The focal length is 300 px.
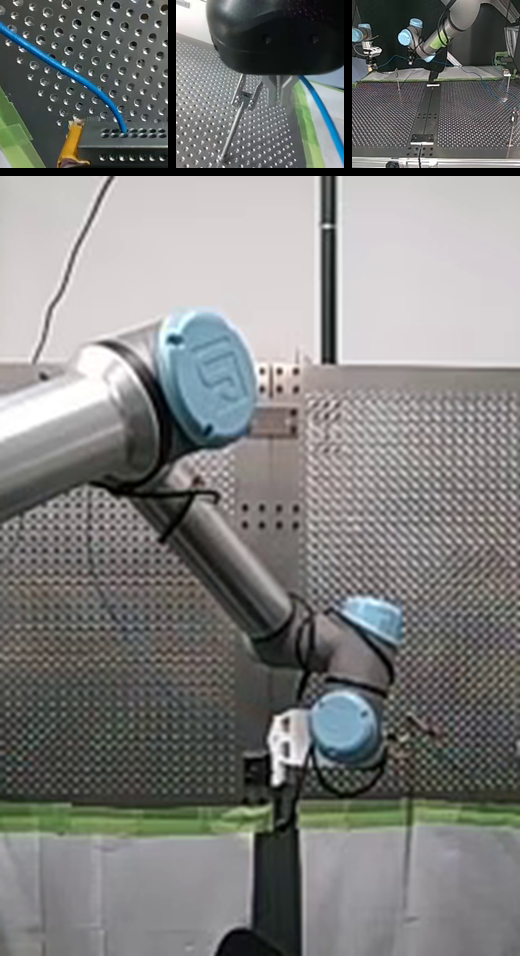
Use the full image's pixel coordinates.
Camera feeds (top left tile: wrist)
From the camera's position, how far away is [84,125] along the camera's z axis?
11.9 centimetres

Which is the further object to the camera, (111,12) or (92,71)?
(92,71)

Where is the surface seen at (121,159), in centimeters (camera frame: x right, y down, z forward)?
(1.3, 2.7, 10.8)

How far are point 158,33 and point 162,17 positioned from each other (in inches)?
0.60

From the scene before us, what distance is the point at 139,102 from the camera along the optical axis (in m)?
0.32

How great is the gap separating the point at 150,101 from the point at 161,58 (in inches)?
1.91

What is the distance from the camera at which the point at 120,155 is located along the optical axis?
0.11 meters

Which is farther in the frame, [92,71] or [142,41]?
[92,71]

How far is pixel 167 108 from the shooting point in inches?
12.22

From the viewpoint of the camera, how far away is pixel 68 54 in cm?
30.4

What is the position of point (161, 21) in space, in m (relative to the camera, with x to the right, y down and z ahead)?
(0.071, -0.058, 0.274)

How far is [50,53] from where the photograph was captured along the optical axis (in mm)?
307

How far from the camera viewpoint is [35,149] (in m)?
0.36

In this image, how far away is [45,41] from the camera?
0.994 feet

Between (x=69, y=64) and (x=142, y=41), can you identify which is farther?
(x=69, y=64)

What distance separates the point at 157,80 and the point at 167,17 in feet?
0.21
